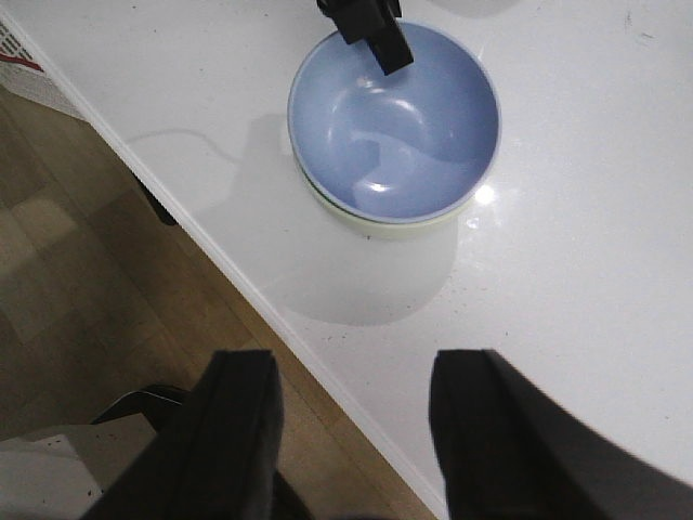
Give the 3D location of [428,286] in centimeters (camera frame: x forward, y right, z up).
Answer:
(37.0, 5.9, -2.7)

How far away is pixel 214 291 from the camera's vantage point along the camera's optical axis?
3.924 feet

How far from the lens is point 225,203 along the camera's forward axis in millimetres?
398

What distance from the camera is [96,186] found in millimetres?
1300

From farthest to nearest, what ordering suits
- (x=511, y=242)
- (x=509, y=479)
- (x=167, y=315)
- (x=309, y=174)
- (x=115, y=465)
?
(x=167, y=315)
(x=115, y=465)
(x=511, y=242)
(x=309, y=174)
(x=509, y=479)

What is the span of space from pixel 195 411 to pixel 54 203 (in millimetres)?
1374

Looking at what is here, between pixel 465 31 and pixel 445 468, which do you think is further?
pixel 465 31

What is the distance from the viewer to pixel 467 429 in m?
0.087

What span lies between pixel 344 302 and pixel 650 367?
20.1cm

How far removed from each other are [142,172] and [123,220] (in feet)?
3.046

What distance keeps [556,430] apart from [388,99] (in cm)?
34.0

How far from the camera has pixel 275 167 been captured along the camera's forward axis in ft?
1.346

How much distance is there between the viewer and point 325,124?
37.9 cm

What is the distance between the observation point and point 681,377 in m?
0.343

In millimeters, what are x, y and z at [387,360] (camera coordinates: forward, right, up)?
(349, 29, -74)

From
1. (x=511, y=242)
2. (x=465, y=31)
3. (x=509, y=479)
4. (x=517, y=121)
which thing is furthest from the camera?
(x=465, y=31)

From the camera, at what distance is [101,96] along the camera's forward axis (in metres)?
0.438

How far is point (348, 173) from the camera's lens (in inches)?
15.13

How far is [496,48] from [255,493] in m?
0.456

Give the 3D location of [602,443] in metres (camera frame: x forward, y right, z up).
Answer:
(0.077, 0.037, -0.028)

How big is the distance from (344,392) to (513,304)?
129 mm

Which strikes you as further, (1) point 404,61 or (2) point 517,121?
(2) point 517,121

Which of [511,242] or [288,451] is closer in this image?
[511,242]
